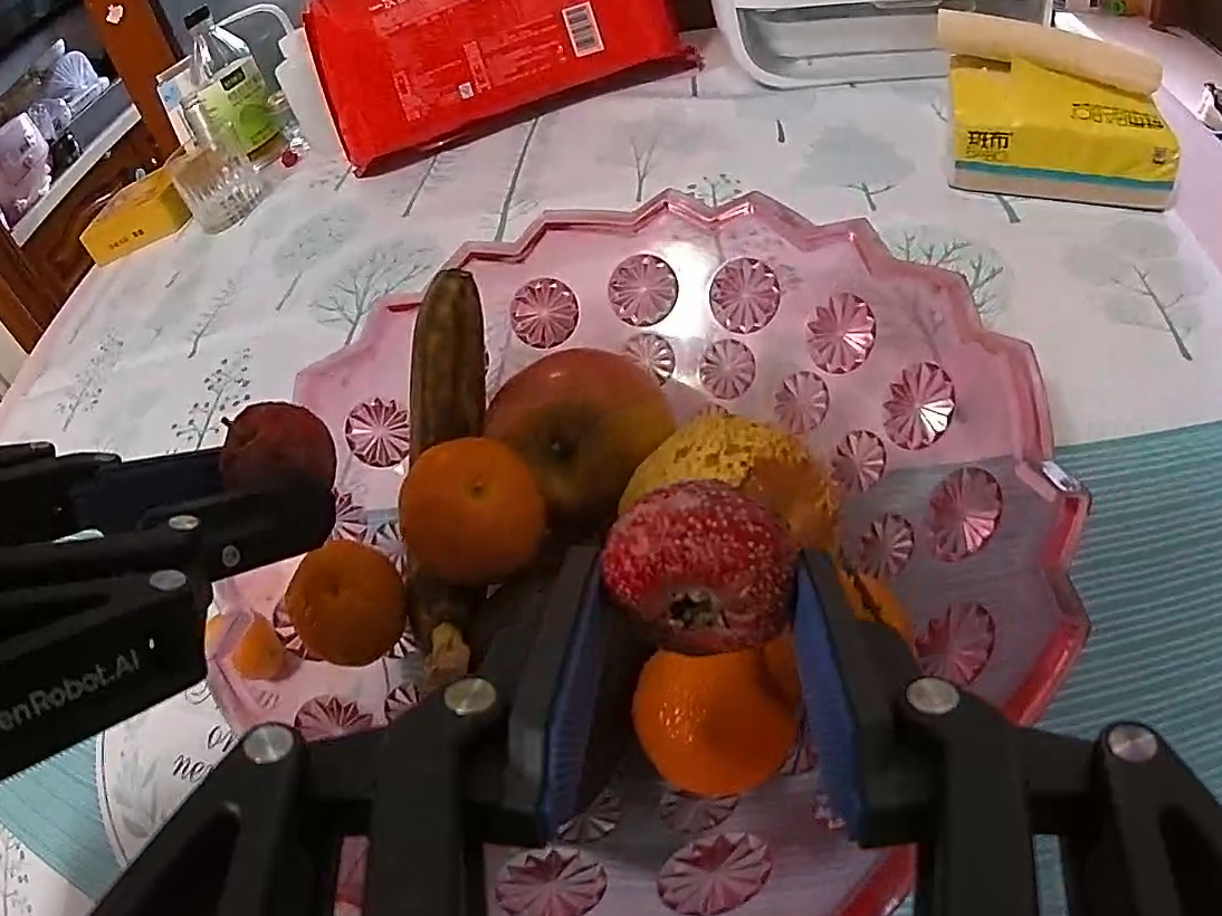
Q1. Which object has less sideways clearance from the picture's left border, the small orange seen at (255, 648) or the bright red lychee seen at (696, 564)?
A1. the small orange

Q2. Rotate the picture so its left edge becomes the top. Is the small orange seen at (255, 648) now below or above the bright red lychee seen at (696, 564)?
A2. above

